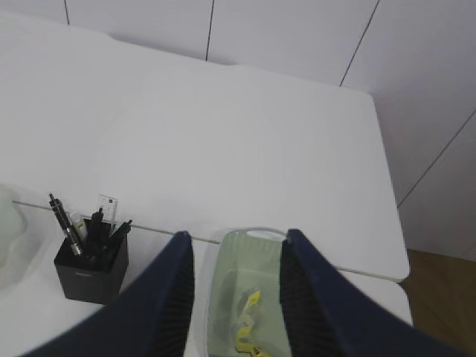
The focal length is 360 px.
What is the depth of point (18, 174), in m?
0.684
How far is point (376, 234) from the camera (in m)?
0.719
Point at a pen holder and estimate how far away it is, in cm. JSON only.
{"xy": [85, 282], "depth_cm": 50.3}
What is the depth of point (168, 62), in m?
0.998
